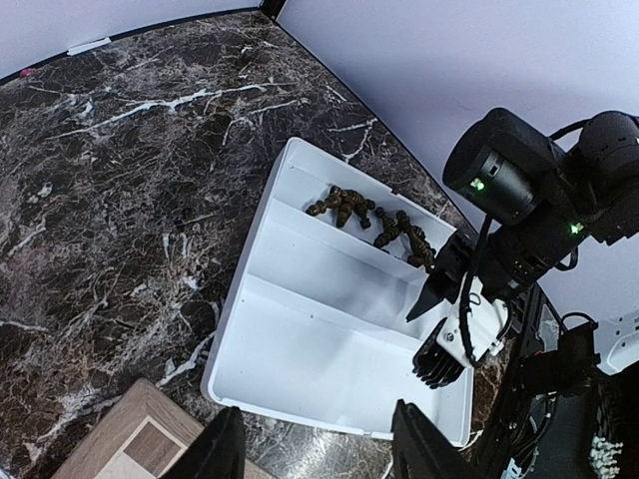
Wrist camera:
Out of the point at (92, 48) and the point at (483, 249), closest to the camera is the point at (483, 249).
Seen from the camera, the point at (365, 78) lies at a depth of 55.6 centimeters.
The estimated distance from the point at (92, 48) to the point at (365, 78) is 44.2 centimeters.
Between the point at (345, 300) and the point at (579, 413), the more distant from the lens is the point at (579, 413).
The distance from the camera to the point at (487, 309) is 24.4 centimeters.
